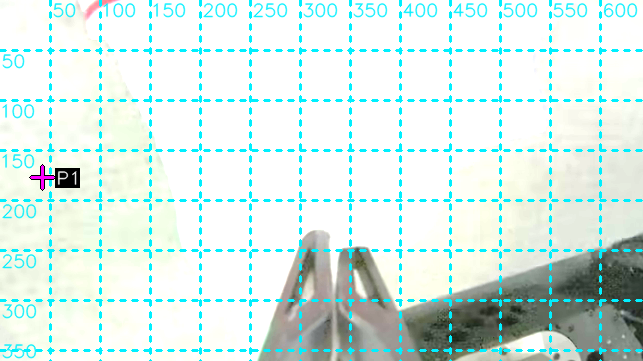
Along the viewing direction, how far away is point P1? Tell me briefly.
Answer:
Point P1 appears at a camera distance of 15.8 centimeters.
